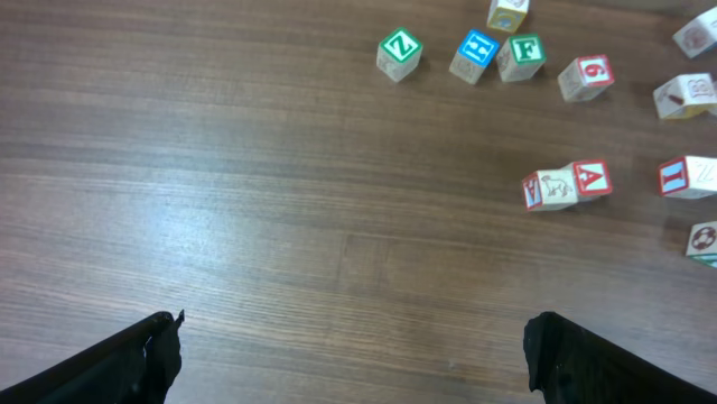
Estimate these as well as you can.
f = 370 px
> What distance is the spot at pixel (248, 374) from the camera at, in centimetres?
29.2cm or so.
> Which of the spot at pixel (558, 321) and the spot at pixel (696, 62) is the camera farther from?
I'd go with the spot at pixel (696, 62).
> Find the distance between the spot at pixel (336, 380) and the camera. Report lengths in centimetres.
Around 29.2cm.
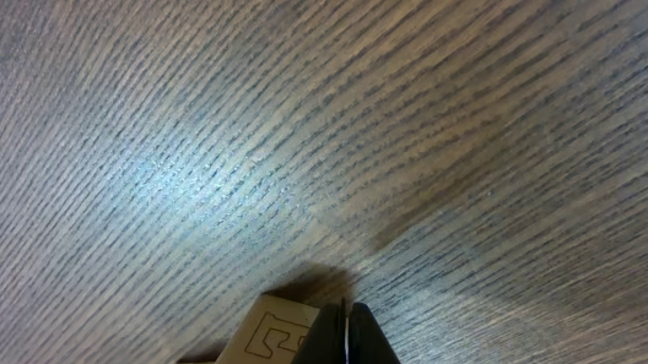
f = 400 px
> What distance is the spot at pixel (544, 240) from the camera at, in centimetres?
9.5cm or so.
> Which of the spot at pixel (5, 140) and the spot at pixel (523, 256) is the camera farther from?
I'd go with the spot at pixel (5, 140).
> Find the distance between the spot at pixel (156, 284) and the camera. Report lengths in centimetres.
Around 13.4cm.
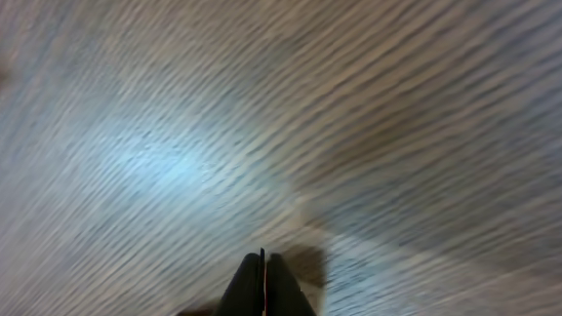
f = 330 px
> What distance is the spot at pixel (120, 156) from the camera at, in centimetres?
12.4cm or so.
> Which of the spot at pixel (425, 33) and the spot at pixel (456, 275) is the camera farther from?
I'd go with the spot at pixel (456, 275).
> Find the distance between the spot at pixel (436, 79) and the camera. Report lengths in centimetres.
Around 9.0cm.
